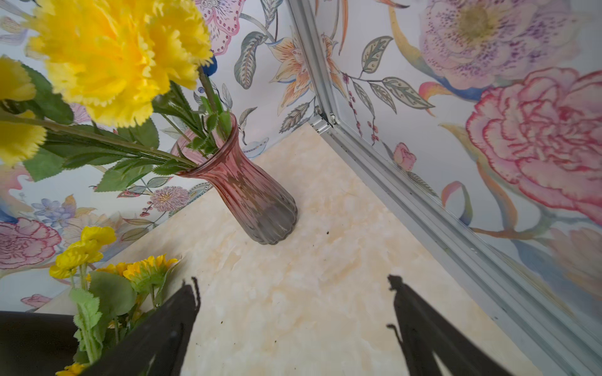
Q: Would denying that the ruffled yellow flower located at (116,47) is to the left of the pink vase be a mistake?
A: yes
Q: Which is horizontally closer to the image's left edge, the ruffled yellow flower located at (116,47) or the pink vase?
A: the ruffled yellow flower
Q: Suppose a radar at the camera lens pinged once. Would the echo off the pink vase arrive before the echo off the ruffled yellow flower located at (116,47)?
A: no
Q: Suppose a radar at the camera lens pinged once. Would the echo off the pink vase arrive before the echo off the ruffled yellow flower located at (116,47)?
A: no
